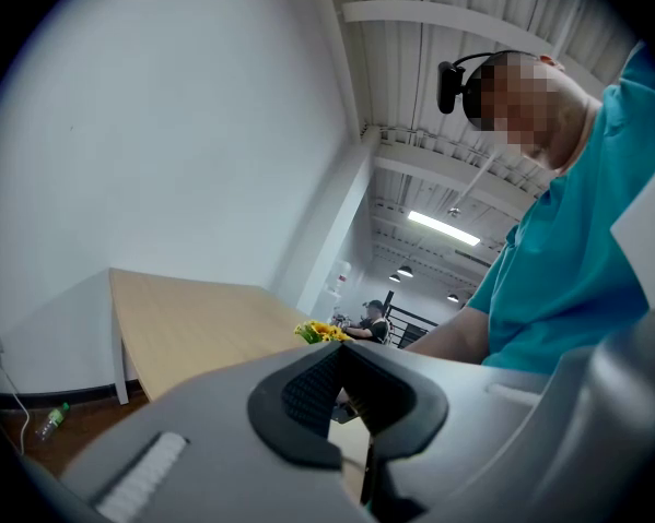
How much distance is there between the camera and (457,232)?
1.958 metres

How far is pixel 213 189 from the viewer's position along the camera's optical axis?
68.1cm

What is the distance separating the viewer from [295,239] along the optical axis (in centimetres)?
150.6

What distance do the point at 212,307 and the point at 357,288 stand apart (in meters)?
4.207

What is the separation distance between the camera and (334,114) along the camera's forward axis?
1176mm

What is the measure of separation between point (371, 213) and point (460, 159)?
2.172 meters

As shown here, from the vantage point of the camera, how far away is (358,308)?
14.573ft

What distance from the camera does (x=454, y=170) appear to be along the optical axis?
1.438 meters

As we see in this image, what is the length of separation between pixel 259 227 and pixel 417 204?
2.872 m

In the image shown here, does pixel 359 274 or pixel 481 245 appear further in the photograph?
pixel 359 274

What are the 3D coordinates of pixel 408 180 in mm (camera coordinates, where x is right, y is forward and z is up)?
(1279, 2312, 1298)

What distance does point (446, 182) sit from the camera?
4.989 feet

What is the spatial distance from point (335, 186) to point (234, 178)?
1.079m

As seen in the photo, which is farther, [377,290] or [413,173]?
[377,290]

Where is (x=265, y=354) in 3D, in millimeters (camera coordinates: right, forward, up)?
(-216, 507, -319)

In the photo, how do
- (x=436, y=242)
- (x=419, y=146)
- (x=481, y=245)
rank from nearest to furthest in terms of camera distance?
1. (x=419, y=146)
2. (x=481, y=245)
3. (x=436, y=242)

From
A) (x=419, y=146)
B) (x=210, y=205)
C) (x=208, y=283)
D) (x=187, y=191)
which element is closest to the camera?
(x=187, y=191)

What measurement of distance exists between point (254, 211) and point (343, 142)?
4.163ft

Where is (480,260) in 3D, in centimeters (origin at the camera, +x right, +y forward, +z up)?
(349.4, 293.9, 3.3)

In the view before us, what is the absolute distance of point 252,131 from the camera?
0.696 metres

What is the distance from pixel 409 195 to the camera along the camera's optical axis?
2.658 metres

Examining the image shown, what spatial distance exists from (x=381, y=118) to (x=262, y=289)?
7.203 feet
